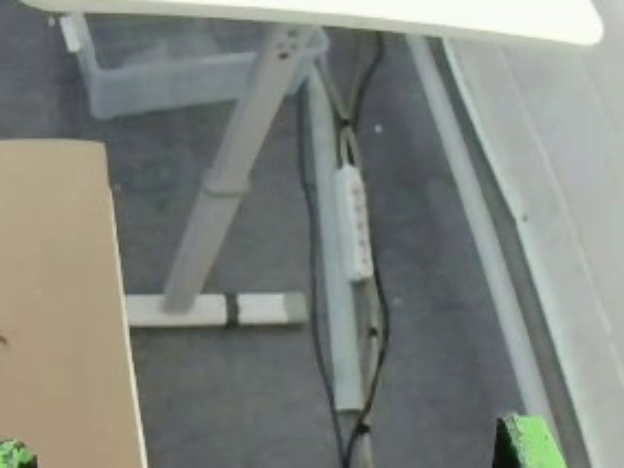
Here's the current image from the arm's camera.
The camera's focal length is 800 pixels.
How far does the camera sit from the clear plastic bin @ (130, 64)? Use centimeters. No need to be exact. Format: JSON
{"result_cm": 164}
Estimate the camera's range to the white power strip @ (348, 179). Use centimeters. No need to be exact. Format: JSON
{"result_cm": 167}
